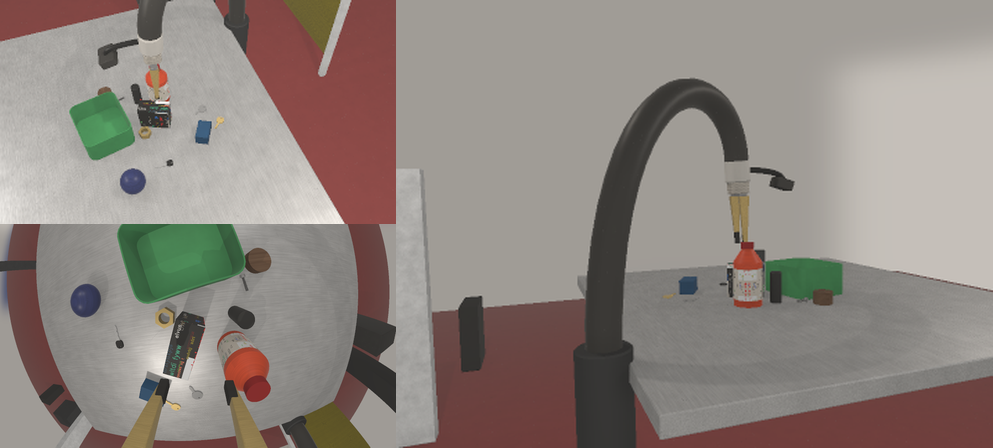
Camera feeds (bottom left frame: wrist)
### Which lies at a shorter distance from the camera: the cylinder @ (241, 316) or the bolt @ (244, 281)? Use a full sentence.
In this photo, of the cylinder @ (241, 316) and the bolt @ (244, 281), the one closer to the camera is the cylinder.

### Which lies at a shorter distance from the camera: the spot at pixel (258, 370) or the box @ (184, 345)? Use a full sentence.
In this photo, of the spot at pixel (258, 370) and the box @ (184, 345), the one closer to the camera is the spot at pixel (258, 370).

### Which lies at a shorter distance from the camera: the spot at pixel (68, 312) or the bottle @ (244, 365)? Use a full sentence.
In this photo, of the spot at pixel (68, 312) and the bottle @ (244, 365), the one closer to the camera is the bottle @ (244, 365).

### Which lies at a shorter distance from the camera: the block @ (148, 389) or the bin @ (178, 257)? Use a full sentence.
In this photo, of the block @ (148, 389) and the bin @ (178, 257), the one closer to the camera is the bin.

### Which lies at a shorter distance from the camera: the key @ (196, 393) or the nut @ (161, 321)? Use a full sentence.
In this photo, of the key @ (196, 393) and the nut @ (161, 321), the one closer to the camera is the nut.

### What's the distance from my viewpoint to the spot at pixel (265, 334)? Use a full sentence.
The range from the camera to the spot at pixel (265, 334) is 26.5 cm.

